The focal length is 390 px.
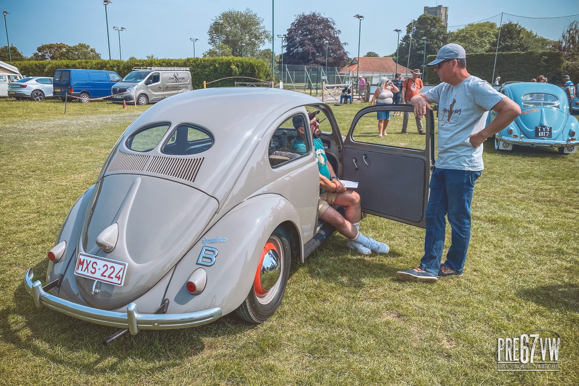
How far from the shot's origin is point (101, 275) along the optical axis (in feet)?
8.11

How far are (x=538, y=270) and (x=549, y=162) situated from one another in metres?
5.82

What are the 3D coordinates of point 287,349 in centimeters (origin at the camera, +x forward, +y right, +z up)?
(271, -1, -109)

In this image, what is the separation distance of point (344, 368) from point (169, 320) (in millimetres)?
1164

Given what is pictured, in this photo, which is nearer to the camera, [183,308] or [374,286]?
[183,308]

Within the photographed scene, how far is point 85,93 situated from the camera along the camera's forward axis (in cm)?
2073

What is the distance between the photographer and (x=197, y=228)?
2602mm

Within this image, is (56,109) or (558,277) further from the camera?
(56,109)

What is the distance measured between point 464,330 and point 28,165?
8.27m

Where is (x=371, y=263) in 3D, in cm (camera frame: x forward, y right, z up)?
(404, 85, -73)

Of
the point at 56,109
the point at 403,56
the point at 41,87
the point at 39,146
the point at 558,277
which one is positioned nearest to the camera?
the point at 558,277

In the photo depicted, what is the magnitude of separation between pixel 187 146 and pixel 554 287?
3.52m

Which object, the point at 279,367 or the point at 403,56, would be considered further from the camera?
the point at 403,56

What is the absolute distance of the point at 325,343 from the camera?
2771mm

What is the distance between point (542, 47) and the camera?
3077 centimetres

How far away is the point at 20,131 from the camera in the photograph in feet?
38.2

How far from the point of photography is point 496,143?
968 centimetres

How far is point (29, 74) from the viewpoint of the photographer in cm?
3275

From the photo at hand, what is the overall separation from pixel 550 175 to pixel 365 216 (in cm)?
475

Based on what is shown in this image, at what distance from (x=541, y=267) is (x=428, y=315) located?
1.69 m

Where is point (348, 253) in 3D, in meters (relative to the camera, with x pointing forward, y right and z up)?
(4.24, 0.64, -0.65)

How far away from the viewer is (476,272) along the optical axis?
3852mm

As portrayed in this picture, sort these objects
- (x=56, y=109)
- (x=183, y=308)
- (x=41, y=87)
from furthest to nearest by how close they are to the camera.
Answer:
(x=41, y=87) → (x=56, y=109) → (x=183, y=308)
